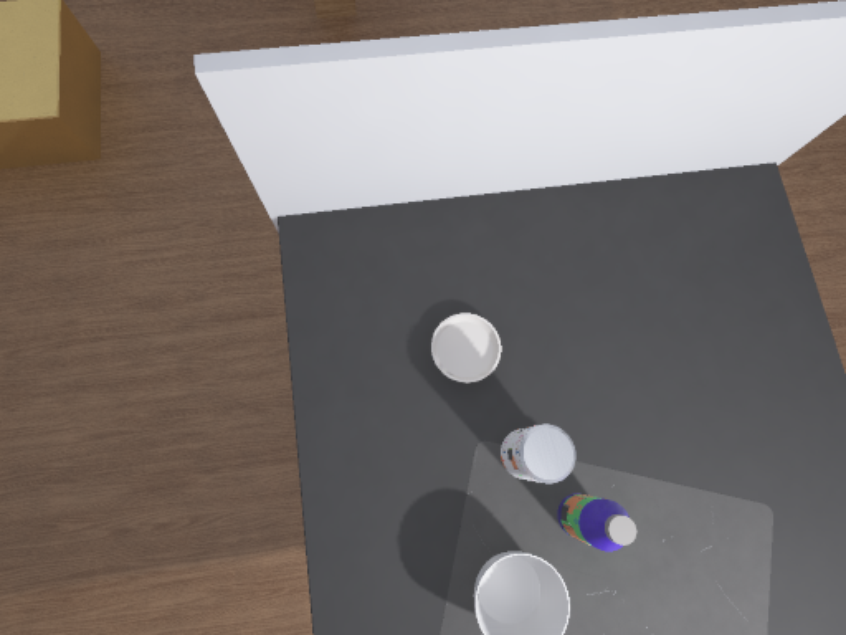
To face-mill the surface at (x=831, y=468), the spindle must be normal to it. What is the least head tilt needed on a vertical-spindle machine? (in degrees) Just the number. 0
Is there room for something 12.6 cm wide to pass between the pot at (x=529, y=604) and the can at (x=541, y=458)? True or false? False
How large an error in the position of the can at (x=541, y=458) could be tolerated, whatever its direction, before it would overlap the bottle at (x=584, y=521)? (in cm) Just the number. 4.4
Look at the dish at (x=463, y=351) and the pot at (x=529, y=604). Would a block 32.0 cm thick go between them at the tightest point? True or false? False
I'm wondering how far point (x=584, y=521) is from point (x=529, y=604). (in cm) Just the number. 15.5
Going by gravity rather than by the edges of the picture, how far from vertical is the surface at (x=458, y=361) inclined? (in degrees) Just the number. 90
